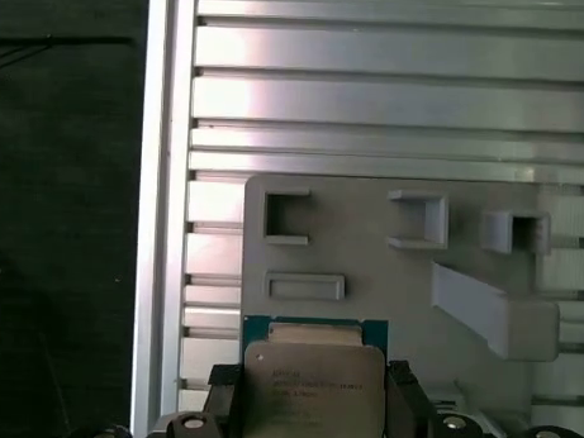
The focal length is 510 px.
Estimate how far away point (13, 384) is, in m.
1.22
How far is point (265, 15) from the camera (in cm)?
38.8
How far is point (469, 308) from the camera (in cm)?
30.0
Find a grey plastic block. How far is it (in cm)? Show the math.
Location: (508, 229)
Endpoints: (482, 232), (550, 232)
Apparent span = 550 - 482 = 68 px
Real span ~ 4.6 cm
Distance = focal length * real span / apparent span = 510 * 4.6 / 68 = 34.5 cm
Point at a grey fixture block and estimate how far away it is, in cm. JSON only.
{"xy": [432, 204], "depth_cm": 35.6}
